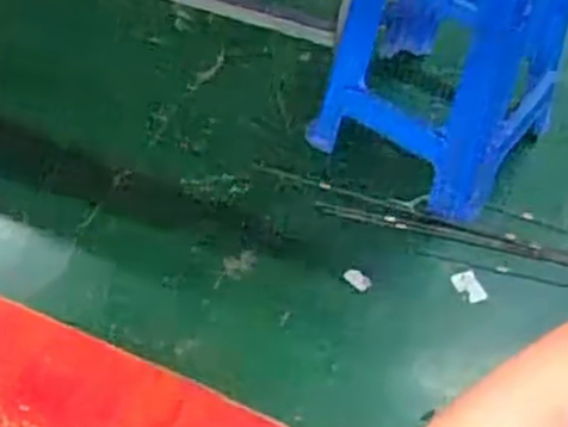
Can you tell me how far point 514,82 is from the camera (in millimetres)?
1879

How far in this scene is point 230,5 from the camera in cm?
199.3

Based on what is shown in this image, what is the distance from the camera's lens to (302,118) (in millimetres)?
2007

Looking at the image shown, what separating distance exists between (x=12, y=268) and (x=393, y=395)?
74.7cm

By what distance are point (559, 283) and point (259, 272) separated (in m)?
0.585

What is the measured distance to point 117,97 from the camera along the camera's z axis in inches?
80.63

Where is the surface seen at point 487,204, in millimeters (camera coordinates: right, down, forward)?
(408, -16, 1846)

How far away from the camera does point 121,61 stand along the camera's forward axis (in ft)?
6.728

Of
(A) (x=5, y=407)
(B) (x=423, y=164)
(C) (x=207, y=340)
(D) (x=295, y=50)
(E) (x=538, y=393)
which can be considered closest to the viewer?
(E) (x=538, y=393)

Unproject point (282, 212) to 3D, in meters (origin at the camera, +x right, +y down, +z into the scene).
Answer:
(-0.005, 0.000, 1.769)

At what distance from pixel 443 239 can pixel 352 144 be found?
10.23 inches

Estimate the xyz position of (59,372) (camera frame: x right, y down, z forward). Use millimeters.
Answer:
(-182, 129, 713)

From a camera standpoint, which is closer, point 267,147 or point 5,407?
point 5,407

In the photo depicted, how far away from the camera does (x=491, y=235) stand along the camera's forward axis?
1818 mm

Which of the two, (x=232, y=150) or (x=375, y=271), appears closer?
(x=375, y=271)

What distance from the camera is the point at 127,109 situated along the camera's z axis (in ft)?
6.726

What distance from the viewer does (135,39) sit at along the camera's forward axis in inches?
80.66

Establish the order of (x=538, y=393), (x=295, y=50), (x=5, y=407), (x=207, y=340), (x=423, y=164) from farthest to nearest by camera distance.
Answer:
(x=295, y=50)
(x=423, y=164)
(x=207, y=340)
(x=5, y=407)
(x=538, y=393)

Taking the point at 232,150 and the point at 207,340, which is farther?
the point at 232,150

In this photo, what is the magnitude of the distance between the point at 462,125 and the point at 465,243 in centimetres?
26.2

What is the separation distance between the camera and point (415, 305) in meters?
1.717

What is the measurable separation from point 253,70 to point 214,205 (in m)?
0.393

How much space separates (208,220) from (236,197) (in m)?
0.078
